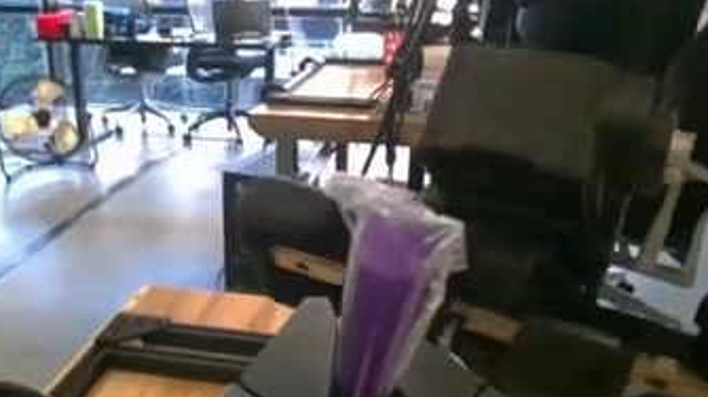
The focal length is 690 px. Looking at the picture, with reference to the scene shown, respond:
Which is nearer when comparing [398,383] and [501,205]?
[398,383]

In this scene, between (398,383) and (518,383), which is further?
(518,383)

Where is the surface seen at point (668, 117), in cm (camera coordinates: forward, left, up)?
(19.9, -8.6, 2.2)

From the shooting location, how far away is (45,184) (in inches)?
158.26

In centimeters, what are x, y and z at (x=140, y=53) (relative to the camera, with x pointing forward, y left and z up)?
(454.0, 145.5, 98.3)

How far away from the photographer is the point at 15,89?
462.0cm

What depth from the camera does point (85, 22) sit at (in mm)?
4485

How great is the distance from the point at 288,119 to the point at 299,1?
2760mm

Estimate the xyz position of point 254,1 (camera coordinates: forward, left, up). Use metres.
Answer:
(4.290, 0.634, 1.241)

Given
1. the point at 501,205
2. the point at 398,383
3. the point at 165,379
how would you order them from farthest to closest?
the point at 165,379 → the point at 501,205 → the point at 398,383

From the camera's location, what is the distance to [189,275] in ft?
9.553

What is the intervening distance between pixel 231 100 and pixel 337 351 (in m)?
4.592

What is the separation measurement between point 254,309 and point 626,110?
0.649 m

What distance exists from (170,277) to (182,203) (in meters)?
0.953

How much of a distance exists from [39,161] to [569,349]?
472.9 cm

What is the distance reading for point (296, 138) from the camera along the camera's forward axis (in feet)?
6.538

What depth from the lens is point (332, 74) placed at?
2.554m

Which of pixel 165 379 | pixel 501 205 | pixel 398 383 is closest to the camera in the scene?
pixel 398 383

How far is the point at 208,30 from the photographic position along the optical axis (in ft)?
14.692

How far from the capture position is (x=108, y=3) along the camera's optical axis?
461.0 cm

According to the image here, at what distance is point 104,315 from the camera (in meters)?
2.560

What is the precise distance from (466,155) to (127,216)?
3605 millimetres
